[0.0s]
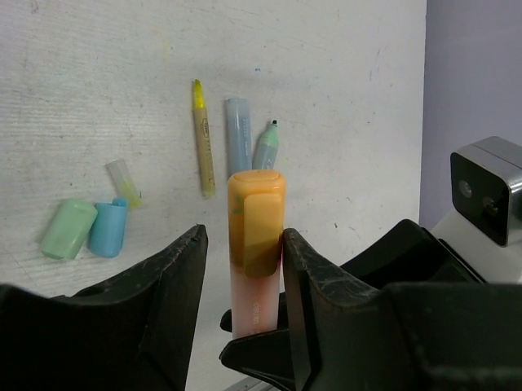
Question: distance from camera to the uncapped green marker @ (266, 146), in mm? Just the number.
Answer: 336

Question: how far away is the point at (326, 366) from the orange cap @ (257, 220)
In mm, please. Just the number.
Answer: 73

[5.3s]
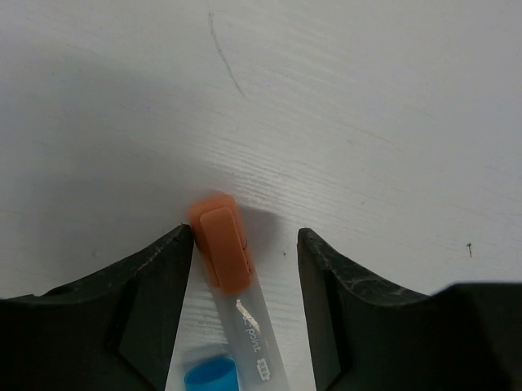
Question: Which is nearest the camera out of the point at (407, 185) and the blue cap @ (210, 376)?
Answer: blue cap @ (210, 376)

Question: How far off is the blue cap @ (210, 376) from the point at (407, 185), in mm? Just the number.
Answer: 148

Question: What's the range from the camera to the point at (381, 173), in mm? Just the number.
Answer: 177

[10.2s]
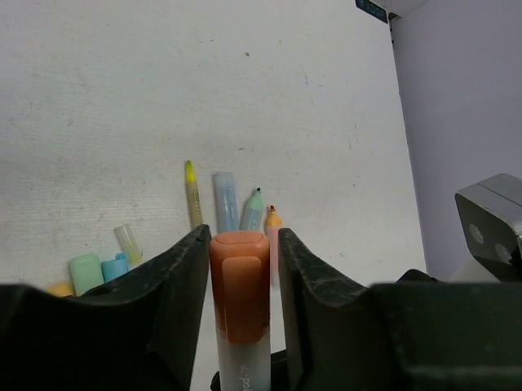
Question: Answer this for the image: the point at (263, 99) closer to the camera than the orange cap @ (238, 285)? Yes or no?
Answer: no

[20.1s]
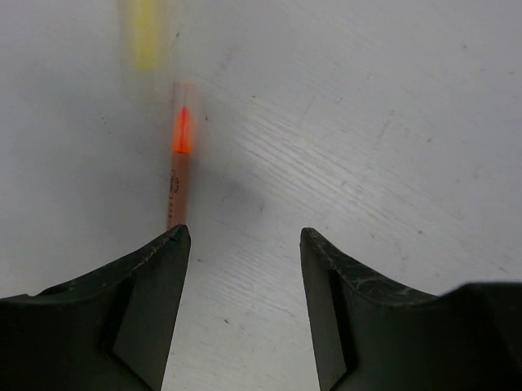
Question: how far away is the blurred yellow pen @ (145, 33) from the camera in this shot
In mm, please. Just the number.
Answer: 179

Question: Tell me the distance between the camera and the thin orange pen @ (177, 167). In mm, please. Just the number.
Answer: 196

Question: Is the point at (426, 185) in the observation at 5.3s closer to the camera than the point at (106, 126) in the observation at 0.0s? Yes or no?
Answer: yes

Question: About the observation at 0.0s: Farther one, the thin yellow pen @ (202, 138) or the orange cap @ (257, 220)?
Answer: thin yellow pen

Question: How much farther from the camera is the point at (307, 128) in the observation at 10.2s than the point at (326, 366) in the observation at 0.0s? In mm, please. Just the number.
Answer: 433

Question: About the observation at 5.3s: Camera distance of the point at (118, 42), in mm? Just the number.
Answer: 136

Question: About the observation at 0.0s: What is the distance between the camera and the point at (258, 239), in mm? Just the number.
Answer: 134

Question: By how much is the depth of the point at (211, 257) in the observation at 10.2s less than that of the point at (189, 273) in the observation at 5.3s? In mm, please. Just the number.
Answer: 36

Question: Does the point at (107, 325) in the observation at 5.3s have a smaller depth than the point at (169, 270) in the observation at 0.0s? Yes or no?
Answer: yes

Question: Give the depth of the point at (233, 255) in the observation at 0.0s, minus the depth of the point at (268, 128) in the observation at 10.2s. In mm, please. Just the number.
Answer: -308

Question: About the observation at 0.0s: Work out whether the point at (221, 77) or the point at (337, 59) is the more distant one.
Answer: point at (337, 59)

